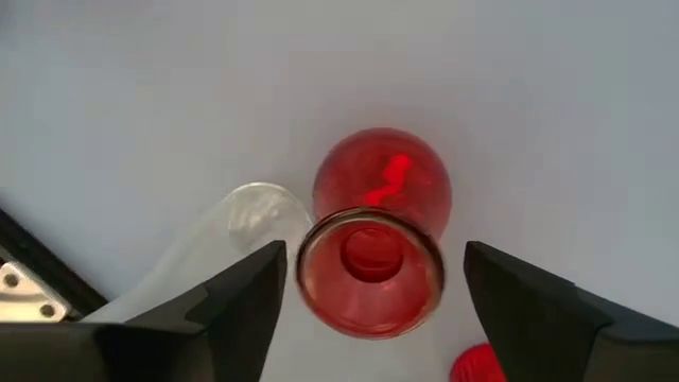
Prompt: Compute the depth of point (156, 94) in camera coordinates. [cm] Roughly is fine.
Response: Around 20 centimetres.

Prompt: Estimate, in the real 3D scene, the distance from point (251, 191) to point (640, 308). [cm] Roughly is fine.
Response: Around 23 centimetres, point to point.

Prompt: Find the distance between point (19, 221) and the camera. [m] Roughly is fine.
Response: That's 0.24 metres.

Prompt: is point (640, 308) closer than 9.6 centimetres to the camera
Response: Nope.

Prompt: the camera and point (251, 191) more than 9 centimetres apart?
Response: Yep.

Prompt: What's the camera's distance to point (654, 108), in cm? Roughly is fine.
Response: 16 centimetres from the camera.

